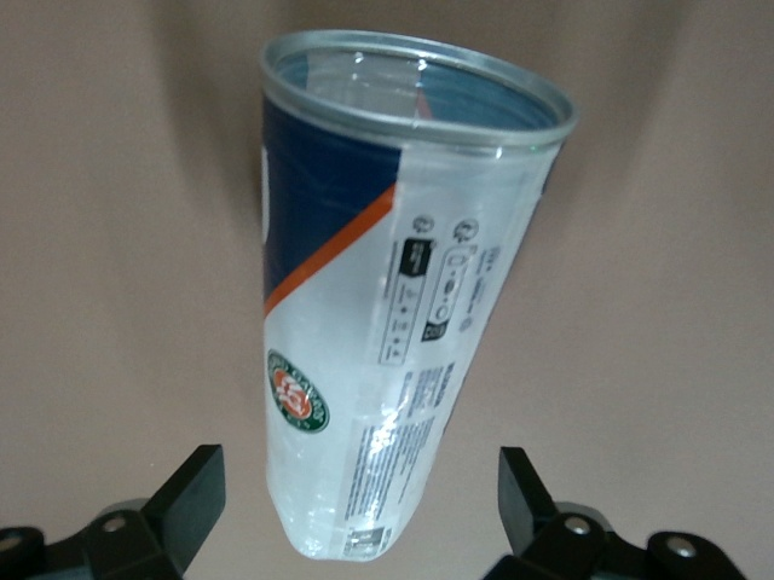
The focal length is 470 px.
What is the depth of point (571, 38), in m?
0.14
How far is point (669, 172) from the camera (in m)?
0.16
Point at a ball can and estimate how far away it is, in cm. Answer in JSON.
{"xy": [387, 302], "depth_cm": 10.8}
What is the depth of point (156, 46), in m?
0.14
